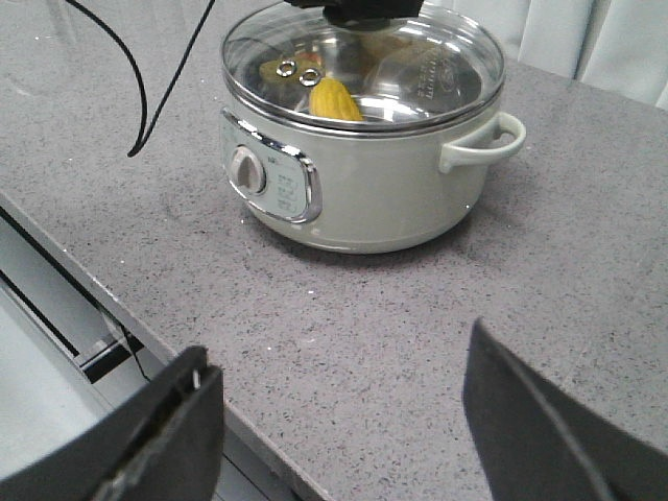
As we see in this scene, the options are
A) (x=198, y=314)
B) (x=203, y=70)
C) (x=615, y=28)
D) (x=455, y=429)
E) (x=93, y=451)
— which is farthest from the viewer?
(x=203, y=70)

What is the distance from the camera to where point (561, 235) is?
48.5 cm

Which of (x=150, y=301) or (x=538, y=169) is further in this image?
(x=538, y=169)

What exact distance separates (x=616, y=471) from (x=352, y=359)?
0.324 meters

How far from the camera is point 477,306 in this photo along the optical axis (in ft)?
1.383

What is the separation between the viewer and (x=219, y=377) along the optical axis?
0.116 meters

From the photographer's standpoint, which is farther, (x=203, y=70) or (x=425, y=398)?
(x=203, y=70)

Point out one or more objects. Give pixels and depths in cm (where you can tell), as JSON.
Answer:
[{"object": "pot", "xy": [365, 177], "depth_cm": 37.8}, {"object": "yellow corn", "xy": [334, 100], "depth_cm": 47.8}, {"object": "glass lid", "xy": [418, 73]}, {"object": "black cable", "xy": [143, 103]}]

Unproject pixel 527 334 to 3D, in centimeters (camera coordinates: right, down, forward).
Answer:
(15.3, 7.5, 40.1)

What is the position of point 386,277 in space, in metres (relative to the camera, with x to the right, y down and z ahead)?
(0.048, 0.033, 0.443)

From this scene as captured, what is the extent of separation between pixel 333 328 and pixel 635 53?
0.544 metres

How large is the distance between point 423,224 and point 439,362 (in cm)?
11.0

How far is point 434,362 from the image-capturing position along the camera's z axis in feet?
1.251

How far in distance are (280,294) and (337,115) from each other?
0.166m

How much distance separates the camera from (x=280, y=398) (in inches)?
14.16

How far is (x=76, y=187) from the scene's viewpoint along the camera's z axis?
0.530 m

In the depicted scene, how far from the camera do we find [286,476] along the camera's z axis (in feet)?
1.100

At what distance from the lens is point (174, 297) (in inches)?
16.72
